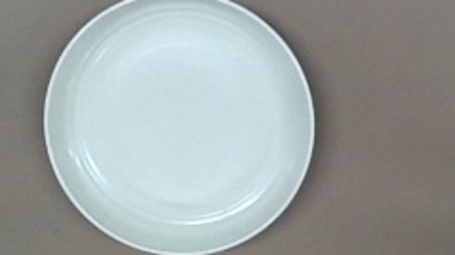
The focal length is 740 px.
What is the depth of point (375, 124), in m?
0.56
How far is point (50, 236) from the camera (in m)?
0.58
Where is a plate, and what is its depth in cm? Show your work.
Pixel: (178, 103)
Endpoints: (44, 123), (313, 123)
Apparent size = 313 - 44 = 269 px
True size: about 19.9 cm
Depth = focal length * true size / apparent size = 740 * 19.9 / 269 = 54.7 cm
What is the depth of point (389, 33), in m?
0.55
